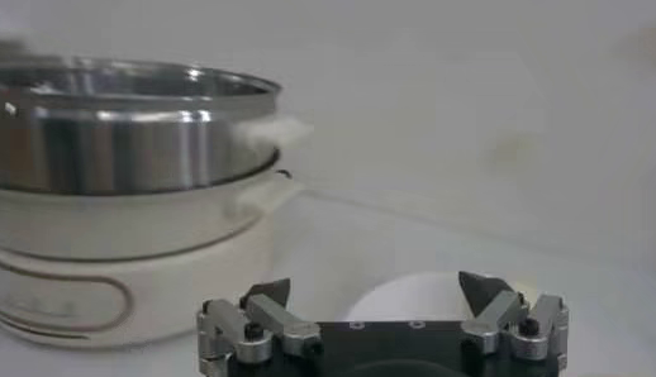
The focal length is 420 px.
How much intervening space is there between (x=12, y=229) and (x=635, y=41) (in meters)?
0.69

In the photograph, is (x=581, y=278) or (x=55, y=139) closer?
(x=55, y=139)

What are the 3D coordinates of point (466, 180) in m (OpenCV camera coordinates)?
(0.224, -0.013, 0.661)

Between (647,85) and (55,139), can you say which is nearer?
(55,139)

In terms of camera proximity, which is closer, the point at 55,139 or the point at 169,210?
the point at 55,139

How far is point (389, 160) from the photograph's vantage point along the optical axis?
2.303 feet

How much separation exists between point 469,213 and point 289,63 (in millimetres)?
394

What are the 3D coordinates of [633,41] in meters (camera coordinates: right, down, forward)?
(0.396, -0.191, 0.510)

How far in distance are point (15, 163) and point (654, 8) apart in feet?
2.25

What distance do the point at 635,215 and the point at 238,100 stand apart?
573mm

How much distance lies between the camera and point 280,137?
37.3 centimetres

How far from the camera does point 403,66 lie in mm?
647

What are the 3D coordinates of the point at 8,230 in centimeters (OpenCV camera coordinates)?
(-24.2, 3.2, 33.6)

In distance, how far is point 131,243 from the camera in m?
0.35

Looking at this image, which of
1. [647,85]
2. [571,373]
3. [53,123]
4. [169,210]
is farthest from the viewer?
[647,85]

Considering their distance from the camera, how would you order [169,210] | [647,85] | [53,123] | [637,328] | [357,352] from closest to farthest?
[357,352]
[53,123]
[169,210]
[637,328]
[647,85]

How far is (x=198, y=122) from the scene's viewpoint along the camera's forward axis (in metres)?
0.34

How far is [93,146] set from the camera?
0.31m

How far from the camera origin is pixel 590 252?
0.62 metres

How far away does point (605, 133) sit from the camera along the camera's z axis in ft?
1.82

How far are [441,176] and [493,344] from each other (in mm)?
550

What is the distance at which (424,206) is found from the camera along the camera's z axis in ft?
2.31

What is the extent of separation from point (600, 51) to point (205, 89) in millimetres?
523
